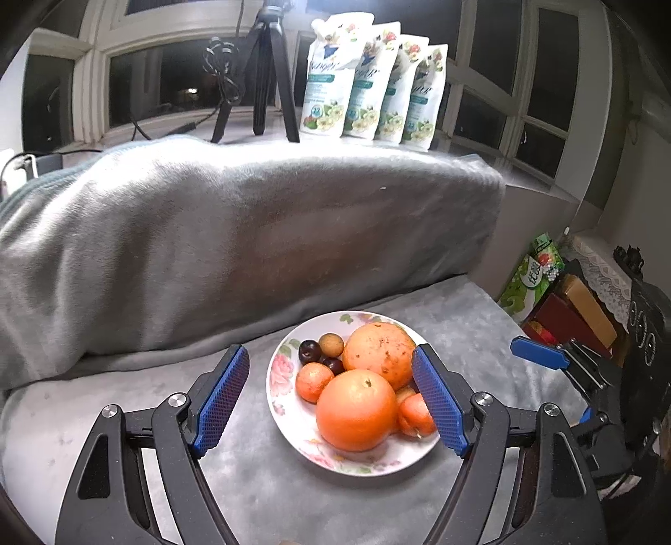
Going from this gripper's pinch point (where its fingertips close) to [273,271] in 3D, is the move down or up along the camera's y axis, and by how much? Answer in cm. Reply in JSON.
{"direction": "up", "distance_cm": 4.1}

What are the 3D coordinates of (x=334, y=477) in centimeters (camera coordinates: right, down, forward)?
(0.3, 17.1, 17.4)

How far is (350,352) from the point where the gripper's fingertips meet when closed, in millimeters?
106

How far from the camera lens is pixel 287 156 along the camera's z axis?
195 mm

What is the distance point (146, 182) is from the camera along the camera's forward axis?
0.146 m

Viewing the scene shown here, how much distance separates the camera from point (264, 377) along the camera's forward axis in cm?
24.3

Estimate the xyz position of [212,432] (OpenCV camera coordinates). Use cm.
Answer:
(-4.0, 5.2, 6.9)

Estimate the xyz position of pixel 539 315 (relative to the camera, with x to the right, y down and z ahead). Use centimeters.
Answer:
(62.9, 10.9, 58.1)

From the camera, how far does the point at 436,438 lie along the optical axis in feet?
0.593

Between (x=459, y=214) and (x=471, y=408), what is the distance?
31.3 centimetres

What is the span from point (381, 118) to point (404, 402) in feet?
1.428

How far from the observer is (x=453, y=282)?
0.402m

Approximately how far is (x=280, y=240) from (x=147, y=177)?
0.418 ft

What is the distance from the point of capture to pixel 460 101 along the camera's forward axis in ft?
3.245

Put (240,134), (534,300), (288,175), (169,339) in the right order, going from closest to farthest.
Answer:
(288,175), (169,339), (240,134), (534,300)

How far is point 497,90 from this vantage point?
101.3 centimetres

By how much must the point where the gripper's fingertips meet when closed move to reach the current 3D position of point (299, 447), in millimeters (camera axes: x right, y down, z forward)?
(-24, 97, 38)

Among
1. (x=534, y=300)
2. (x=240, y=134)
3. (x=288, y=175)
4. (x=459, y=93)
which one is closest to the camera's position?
(x=288, y=175)

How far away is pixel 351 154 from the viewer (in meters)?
0.222

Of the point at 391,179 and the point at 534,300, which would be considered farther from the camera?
the point at 534,300

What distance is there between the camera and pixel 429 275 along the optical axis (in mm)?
375

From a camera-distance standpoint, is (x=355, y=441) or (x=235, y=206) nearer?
(x=355, y=441)

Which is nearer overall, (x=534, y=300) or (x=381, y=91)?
(x=381, y=91)

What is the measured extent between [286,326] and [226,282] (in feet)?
0.357

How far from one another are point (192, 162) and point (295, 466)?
0.261 meters

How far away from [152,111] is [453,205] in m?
0.974

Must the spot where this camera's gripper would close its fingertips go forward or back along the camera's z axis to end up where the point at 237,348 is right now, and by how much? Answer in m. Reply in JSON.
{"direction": "back", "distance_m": 0.021}
